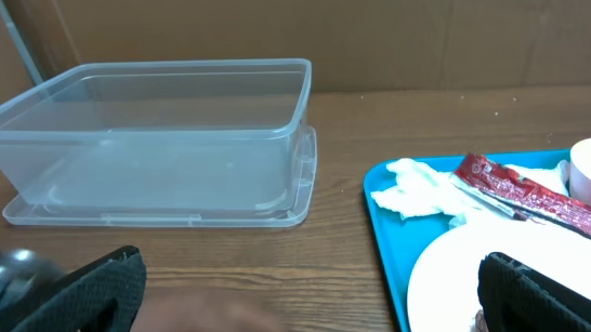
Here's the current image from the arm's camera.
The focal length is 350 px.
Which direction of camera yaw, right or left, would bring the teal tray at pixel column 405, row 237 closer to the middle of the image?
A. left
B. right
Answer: B
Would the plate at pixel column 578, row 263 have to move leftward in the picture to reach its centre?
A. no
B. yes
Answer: B
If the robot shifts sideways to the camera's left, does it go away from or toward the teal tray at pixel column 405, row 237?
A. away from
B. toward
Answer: A
